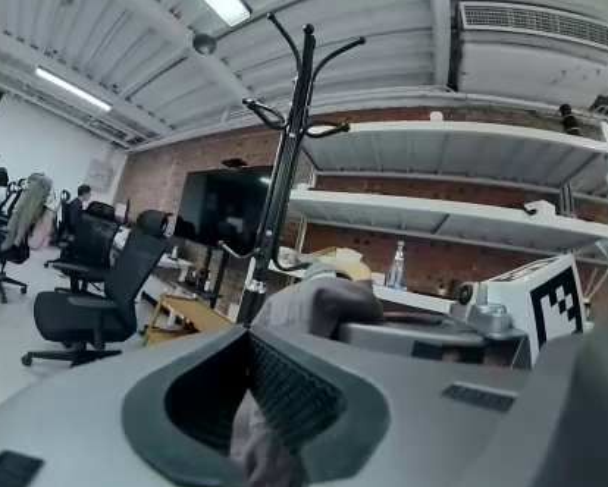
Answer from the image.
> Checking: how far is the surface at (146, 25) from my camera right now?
Approximately 112.6cm
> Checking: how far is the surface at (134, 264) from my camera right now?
Approximately 103.3cm
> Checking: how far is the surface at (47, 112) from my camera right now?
Approximately 170.8cm
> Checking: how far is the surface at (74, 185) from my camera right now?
Approximately 249.3cm
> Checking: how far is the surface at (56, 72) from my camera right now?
Approximately 118.2cm
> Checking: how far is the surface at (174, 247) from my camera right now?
Approximately 212.2cm
